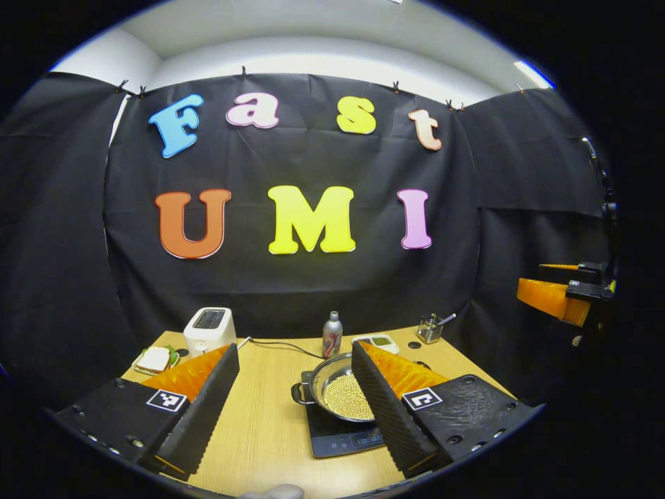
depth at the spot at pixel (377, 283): 90.3 centimeters
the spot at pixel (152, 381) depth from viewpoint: 6.2 centimeters
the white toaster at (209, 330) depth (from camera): 48.9 centimeters
